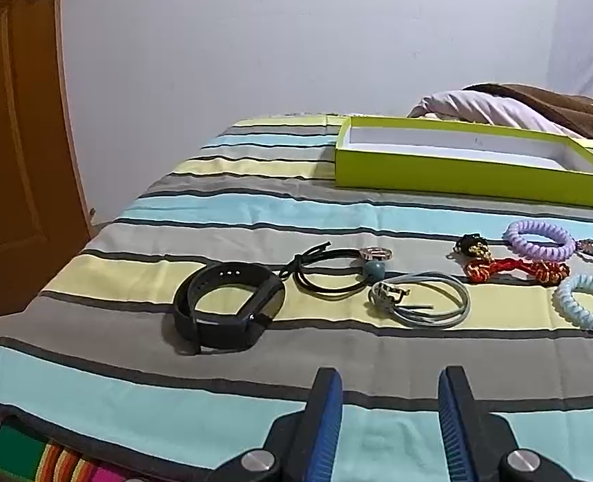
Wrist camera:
Next, the distance between the spot at pixel column 99, row 474 and the spot at pixel column 178, row 377. In inches, please. It comes to 2.4 inches.
Depth reading at the spot at pixel column 193, row 369? In inches, please. About 7.5 inches from the camera.
Which is the closer of the two, the spot at pixel column 322, row 182 or the spot at pixel column 178, row 377? I'd say the spot at pixel column 178, row 377.
Camera-to-spot at pixel column 99, row 474 range? In inches, please. Looks like 5.4 inches.
